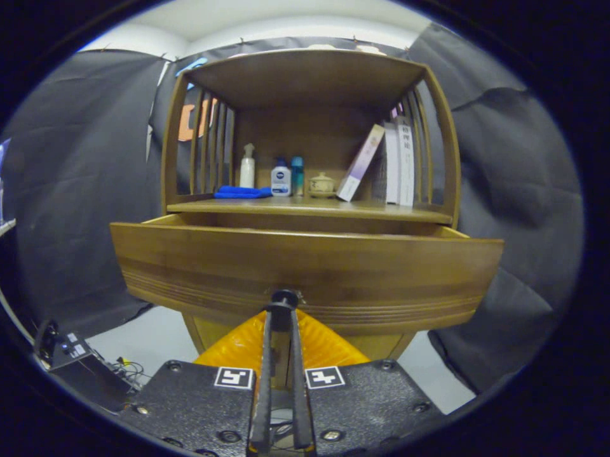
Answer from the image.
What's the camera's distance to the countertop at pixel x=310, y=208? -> 309 mm
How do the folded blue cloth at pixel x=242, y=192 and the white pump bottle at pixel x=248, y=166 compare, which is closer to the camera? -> The folded blue cloth
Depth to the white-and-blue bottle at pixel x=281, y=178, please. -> 604 mm
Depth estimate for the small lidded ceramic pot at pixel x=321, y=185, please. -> 564 mm
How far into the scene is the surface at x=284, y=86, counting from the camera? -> 425 mm
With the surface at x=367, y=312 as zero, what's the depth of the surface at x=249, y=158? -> 418 mm
